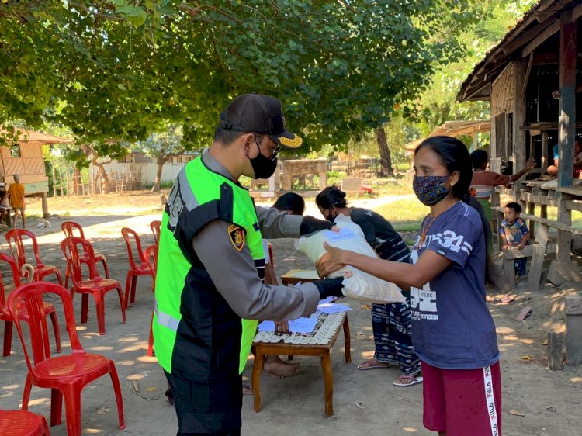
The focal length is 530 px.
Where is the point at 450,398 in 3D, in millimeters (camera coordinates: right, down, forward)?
(656, 742, 2170)

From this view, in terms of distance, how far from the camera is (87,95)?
359 inches

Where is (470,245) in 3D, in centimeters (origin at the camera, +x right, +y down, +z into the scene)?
(72, 11, 211)

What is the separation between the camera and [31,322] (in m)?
3.56

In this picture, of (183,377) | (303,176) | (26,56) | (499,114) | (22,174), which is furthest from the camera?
(303,176)

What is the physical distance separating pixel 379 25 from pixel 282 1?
4.40ft

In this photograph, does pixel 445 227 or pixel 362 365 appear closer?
pixel 445 227

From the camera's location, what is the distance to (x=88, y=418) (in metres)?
3.84

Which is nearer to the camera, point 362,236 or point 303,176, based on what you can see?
point 362,236

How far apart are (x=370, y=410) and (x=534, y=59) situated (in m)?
6.78

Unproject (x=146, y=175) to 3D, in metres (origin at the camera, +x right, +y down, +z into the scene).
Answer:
(-9.24, -2.70, 33.69)

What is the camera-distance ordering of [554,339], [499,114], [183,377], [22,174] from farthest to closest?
[22,174], [499,114], [554,339], [183,377]

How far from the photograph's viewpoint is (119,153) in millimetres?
10789

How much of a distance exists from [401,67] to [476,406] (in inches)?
224

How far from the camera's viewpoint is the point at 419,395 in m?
4.14

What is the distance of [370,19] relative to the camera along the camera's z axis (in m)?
6.85

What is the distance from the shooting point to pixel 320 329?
4043 mm

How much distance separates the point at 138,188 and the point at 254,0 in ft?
91.1

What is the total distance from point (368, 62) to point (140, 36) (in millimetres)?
3538

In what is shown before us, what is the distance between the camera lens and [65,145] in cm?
3075

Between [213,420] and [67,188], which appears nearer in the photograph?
[213,420]

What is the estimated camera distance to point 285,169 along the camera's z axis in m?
23.2

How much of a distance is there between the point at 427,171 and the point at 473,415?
3.34 ft
